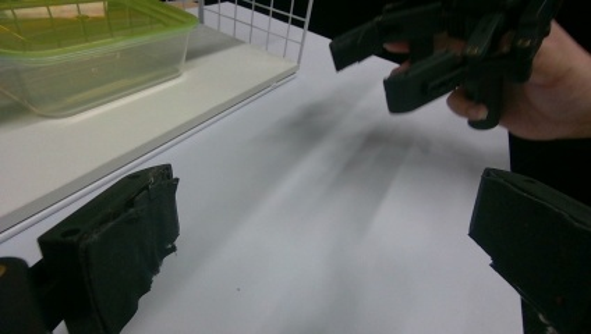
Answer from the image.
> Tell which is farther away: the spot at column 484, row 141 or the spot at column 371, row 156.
the spot at column 484, row 141
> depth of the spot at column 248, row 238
18.0cm
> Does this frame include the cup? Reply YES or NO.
NO
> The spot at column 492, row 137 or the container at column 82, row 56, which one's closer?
the container at column 82, row 56
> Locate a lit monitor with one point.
not in the image
